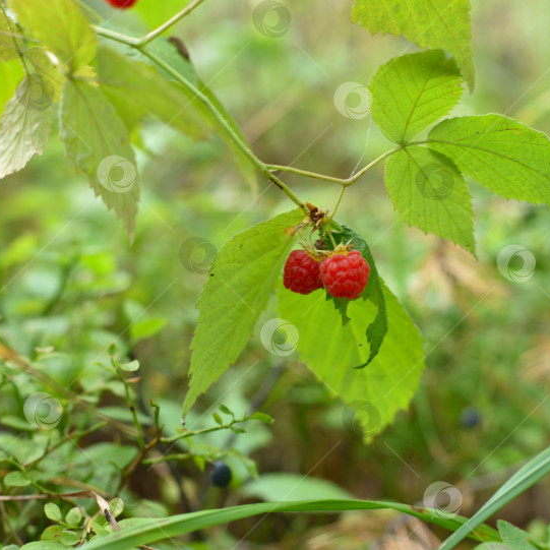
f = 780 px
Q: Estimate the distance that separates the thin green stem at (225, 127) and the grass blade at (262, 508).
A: 11.4 cm.
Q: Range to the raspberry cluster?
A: 22.3 cm.
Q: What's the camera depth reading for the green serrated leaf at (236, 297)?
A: 23.7 cm.
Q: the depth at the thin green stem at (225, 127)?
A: 24.0 cm.
